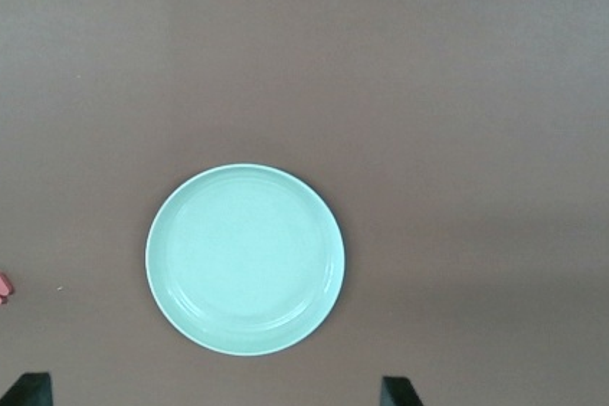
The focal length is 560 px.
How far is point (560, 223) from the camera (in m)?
0.559
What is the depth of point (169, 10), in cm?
54.1
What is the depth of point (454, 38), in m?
0.534
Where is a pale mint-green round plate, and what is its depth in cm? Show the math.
Location: (244, 245)
Endpoints: (146, 259), (344, 259)
Size in the image = 344 - 146 = 198 px
Actual size ≈ 19.9 cm
Distance = focal length · actual size / size in the image = 560 · 19.9 / 198 = 56.3 cm
